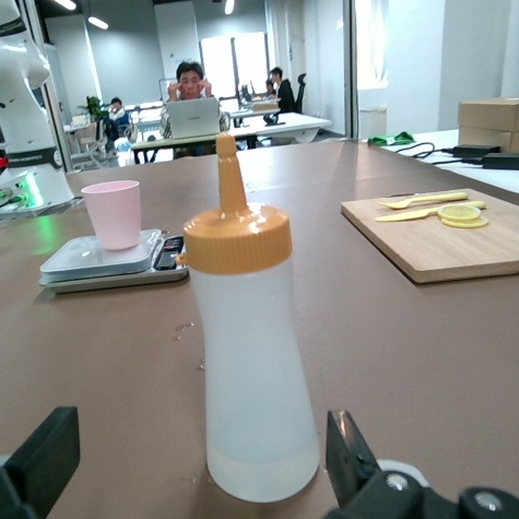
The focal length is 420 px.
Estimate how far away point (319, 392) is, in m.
0.323
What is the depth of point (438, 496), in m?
0.106
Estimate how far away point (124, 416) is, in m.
0.322
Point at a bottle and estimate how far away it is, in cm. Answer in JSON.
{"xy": [248, 362], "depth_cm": 21.2}
